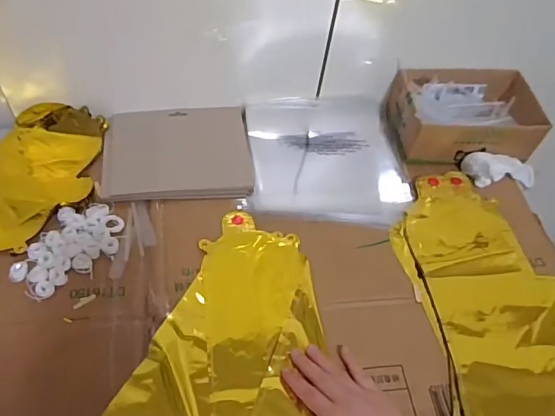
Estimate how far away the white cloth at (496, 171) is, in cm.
64.8
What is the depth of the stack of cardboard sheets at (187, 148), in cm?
65.2
